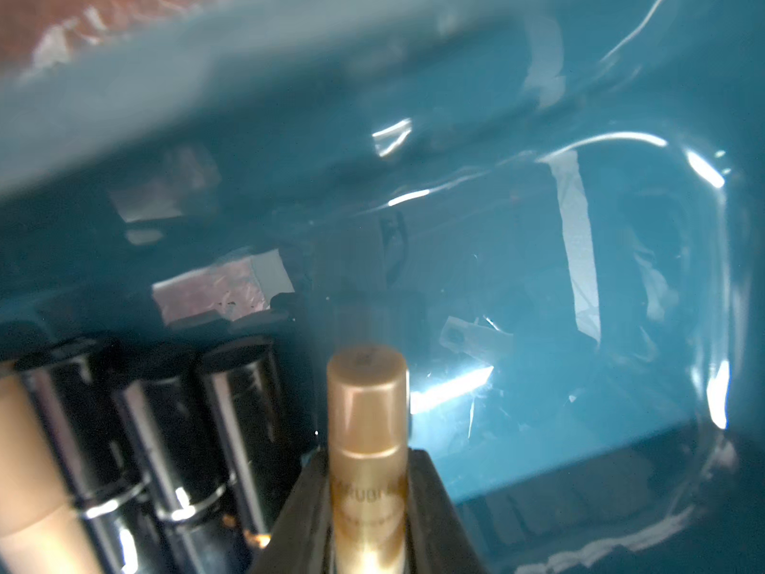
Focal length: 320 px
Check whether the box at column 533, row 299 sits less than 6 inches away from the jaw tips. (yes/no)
Yes.
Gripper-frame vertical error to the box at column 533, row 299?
Up: 1.7 inches.
